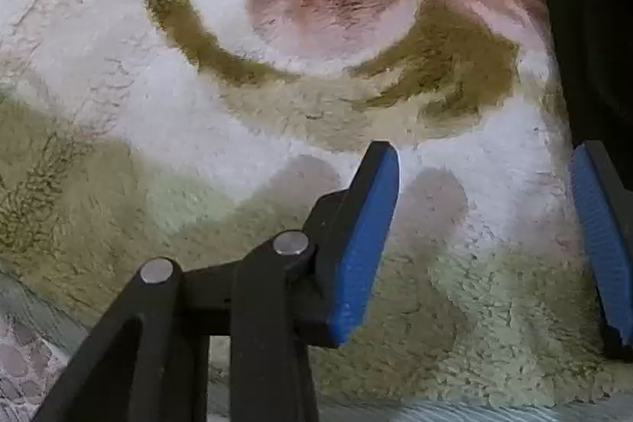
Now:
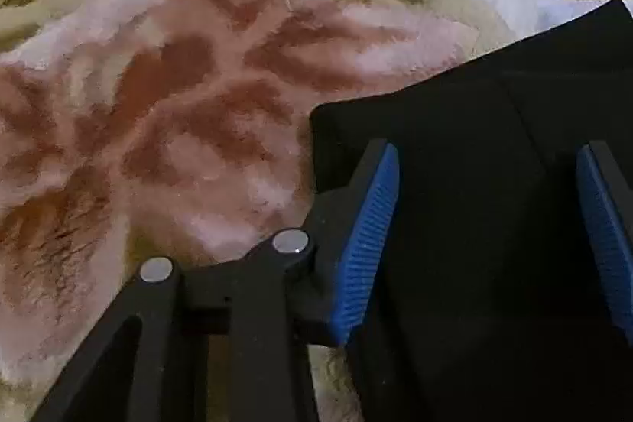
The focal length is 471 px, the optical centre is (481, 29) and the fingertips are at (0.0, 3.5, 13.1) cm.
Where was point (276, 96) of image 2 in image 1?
out of view
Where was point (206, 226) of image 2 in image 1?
[484, 10]
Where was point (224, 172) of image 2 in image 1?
out of view
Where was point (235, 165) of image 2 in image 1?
out of view
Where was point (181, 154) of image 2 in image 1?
out of view
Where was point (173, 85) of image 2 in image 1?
out of view
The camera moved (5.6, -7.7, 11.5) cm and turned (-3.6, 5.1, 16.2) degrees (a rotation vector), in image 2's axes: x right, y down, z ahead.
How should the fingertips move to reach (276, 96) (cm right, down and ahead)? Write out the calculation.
Match in image 1: out of view, so can't triangulate
Depth ≈ 15.3 cm
Right of the camera ≈ -7.2 cm
Down from the camera ≈ 2.4 cm
From the fingertips = (right, down, depth) - fingertips = (-7.2, 2.4, 15.3) - (0.0, 3.5, 13.1) = (-7.2, -1.1, 2.2) cm
Is that point where the fingertips would close? no
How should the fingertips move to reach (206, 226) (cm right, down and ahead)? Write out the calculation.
Match in image 1: (484, 10)
Lens distortion: too large to triangulate
Depth ≈ 11.1 cm
Right of the camera ≈ -8.0 cm
Down from the camera ≈ 5.7 cm
From the fingertips = (right, down, depth) - fingertips = (-8.0, 5.7, 11.1) - (0.0, 3.5, 13.1) = (-8.0, 2.2, -2.0) cm
Is that point where the fingertips would close? no
